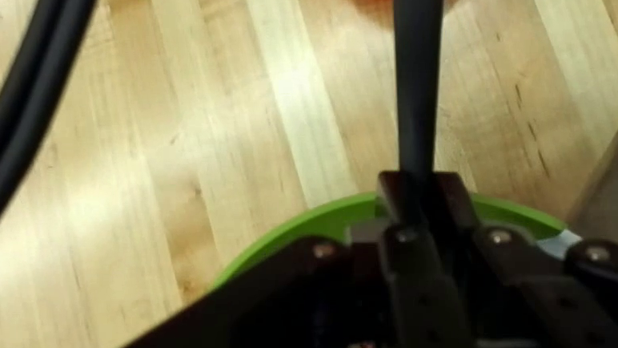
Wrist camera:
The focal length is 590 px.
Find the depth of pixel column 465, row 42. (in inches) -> Maybe 10.8 in.
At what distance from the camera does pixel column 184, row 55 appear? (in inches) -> It's 12.4 in away.
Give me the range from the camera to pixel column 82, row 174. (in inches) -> Looks like 12.9 in.
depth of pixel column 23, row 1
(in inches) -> I'd estimate 13.6 in.
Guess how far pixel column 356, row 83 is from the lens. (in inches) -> It's 11.3 in away.
